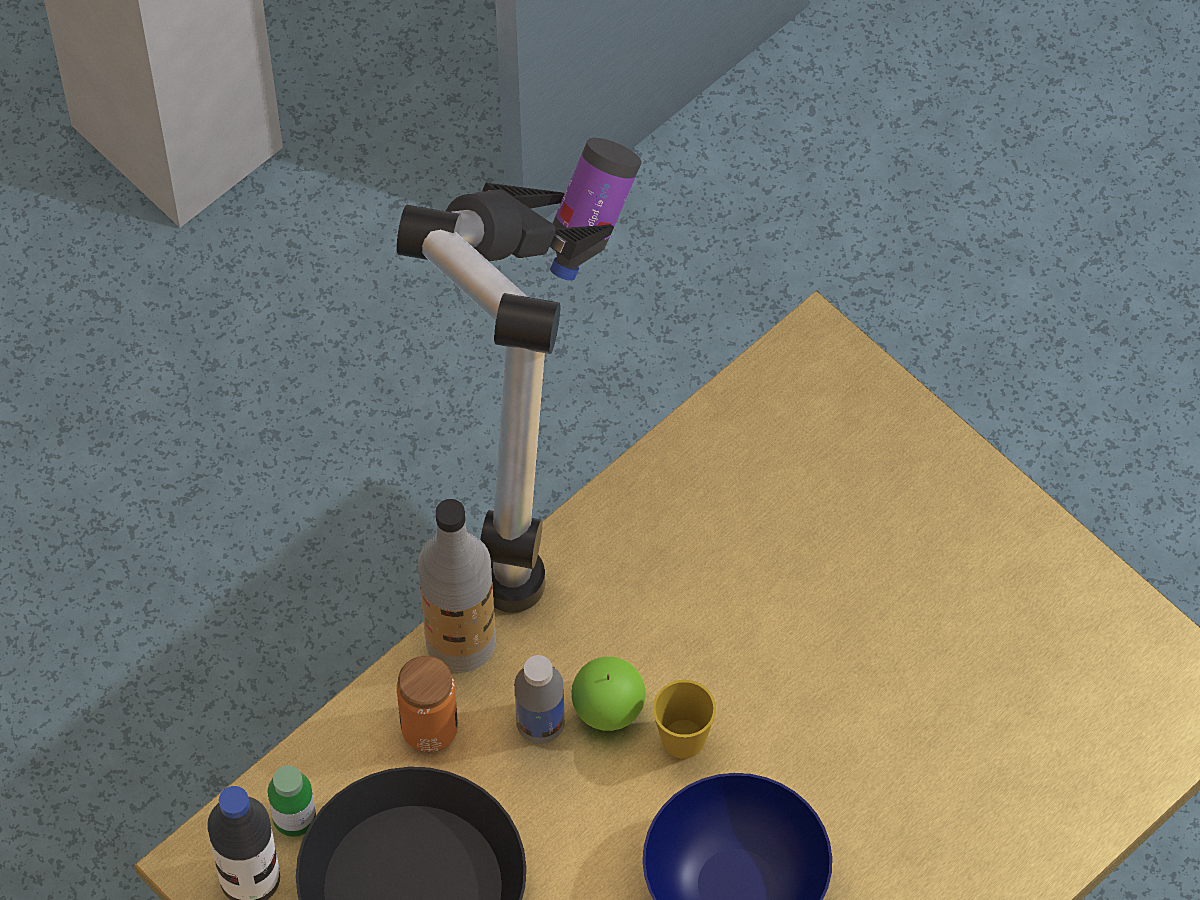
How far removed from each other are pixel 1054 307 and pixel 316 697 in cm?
109.1

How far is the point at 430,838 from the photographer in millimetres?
4342

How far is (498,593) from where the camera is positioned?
4445 millimetres

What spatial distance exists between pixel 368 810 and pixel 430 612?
0.723ft

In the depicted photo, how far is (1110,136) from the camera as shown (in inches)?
215.46

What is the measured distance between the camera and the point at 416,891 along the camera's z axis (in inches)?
169.83

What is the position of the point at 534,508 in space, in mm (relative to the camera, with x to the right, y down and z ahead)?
(-83, 74, 5212)

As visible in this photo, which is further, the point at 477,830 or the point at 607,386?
the point at 607,386

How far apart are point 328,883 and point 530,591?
0.389 metres

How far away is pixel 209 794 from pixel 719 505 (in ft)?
2.826

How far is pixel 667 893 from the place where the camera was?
4288 mm

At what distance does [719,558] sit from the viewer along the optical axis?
450.2 cm

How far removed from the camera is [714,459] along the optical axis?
4.561 metres

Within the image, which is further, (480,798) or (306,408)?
(306,408)

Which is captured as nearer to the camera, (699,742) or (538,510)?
(699,742)

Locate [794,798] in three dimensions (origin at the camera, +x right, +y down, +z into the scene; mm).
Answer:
(203, 363, 4297)

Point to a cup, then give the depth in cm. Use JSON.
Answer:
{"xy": [684, 717], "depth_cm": 440.2}

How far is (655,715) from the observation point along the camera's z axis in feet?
14.201
